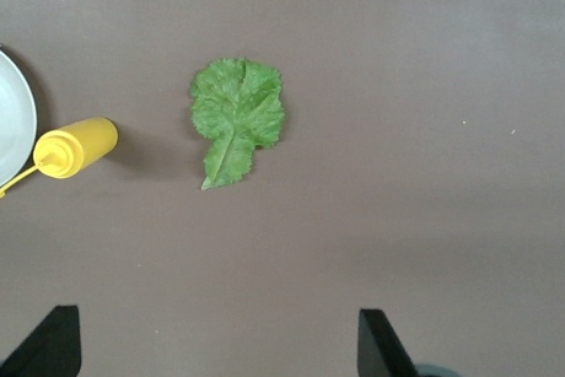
Input: Does the green lettuce leaf have a width smaller than 17 cm? (Y/N)
Output: Y
Input: Horizontal position check: is the green lettuce leaf right or left of the yellow squeeze bottle in the image?
Output: right
